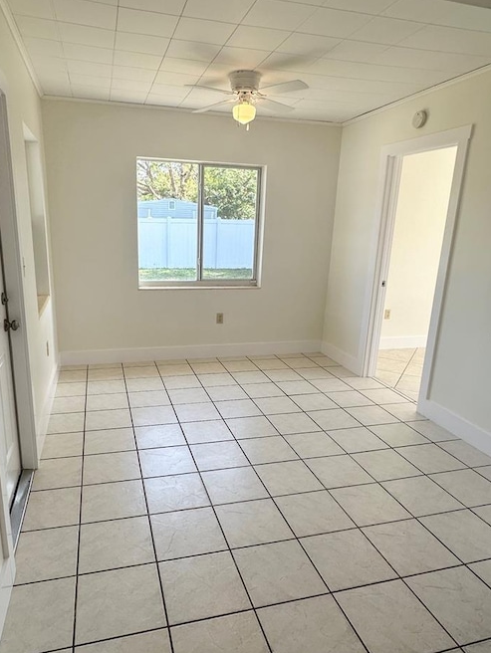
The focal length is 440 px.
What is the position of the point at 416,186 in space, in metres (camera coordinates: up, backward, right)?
(1.55, -4.99, 1.89)

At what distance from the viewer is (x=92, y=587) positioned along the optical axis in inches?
68.5

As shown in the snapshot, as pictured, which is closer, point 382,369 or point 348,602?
point 348,602

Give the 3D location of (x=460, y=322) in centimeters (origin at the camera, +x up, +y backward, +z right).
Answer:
(3, -318, 152)

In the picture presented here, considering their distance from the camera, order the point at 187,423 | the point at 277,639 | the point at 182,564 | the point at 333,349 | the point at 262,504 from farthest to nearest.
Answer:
the point at 333,349
the point at 187,423
the point at 262,504
the point at 182,564
the point at 277,639

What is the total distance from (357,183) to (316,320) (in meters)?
1.52

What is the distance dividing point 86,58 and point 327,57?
1.51 meters

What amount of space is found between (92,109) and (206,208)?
136 cm

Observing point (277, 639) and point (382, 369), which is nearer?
point (277, 639)

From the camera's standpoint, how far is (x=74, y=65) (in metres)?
2.92

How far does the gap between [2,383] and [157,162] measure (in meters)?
2.89

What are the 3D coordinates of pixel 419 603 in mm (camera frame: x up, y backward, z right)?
(-1130, -1779, 706)

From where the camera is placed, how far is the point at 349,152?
4.53 m

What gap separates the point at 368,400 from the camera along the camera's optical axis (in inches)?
150

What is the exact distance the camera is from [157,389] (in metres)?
3.82

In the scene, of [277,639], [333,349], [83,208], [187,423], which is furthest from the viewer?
[333,349]

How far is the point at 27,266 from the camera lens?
8.84 feet

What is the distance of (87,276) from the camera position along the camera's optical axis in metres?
4.19

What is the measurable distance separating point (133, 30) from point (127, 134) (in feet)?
5.74

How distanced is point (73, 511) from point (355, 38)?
2.94m

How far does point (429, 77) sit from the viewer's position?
312 cm

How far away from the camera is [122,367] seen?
171 inches

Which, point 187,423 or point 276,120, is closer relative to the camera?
point 187,423
